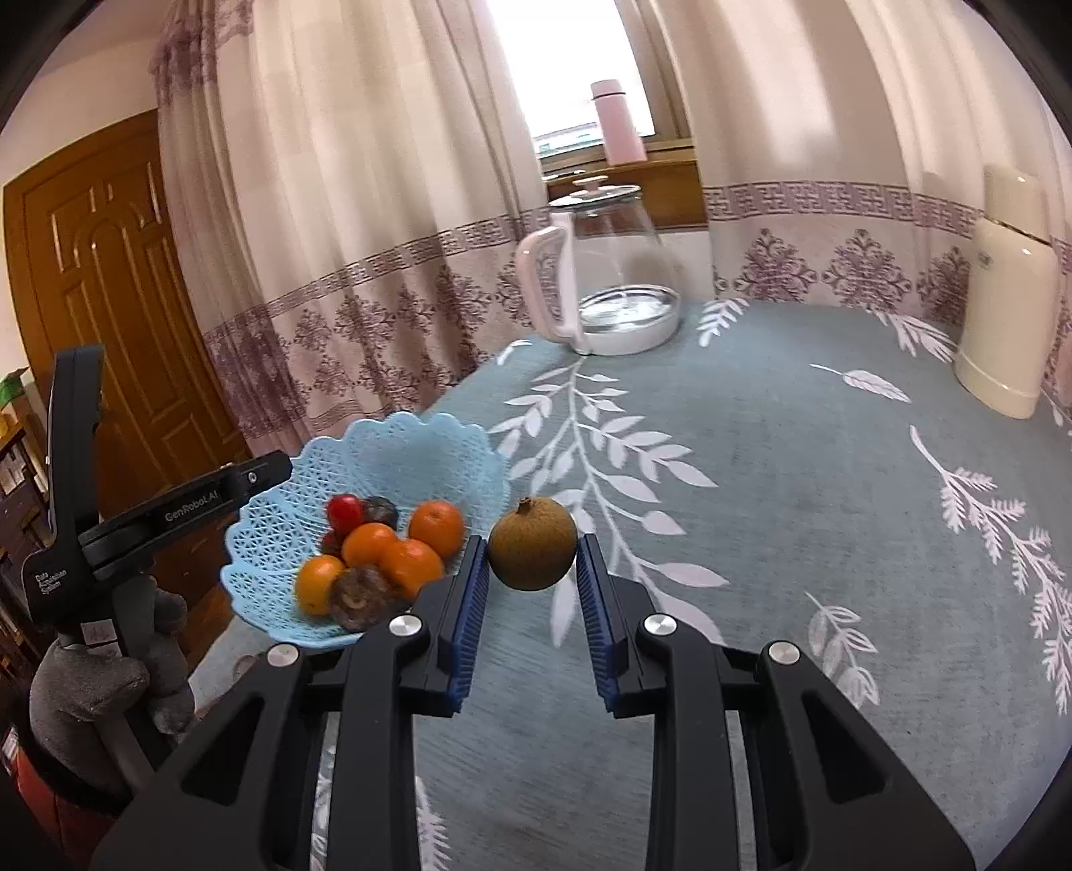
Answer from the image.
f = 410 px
closest to lens, the small brown round fruit at (534, 539) or the light blue lattice basket	small brown round fruit
width across the small brown round fruit at (534, 539) (cm)	3
